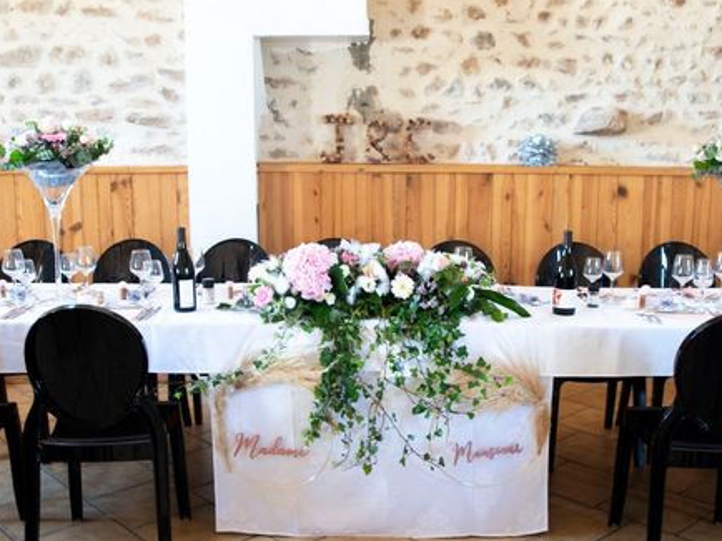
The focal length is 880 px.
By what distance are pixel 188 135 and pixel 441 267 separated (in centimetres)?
249

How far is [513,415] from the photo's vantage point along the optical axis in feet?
10.1

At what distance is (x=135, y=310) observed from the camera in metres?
3.39

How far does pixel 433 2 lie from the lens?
522 centimetres

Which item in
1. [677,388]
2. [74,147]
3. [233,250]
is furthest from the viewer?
[233,250]

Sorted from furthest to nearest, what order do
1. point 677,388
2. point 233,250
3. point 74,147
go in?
point 233,250 → point 74,147 → point 677,388

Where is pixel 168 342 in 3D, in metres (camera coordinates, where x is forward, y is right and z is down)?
(3.10, -0.67, 0.25)

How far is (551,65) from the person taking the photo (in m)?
5.27

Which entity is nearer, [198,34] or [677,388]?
[677,388]

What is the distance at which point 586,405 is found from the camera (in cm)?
478

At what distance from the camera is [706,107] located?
5281 millimetres

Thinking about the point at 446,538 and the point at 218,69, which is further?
the point at 218,69

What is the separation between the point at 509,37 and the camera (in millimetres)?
5255

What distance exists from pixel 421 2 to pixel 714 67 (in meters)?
1.79

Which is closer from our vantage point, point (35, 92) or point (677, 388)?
point (677, 388)

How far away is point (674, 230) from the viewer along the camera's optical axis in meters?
5.28

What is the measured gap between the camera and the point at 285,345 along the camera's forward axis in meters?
3.00

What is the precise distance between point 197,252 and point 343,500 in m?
2.19

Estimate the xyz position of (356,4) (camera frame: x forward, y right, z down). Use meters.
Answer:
(4.76, -0.02, -1.43)

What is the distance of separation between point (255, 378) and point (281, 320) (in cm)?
25

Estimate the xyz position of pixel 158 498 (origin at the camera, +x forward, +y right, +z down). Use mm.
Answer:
(2841, -650, 733)

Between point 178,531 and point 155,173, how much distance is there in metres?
2.61

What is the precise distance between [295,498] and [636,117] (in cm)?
334
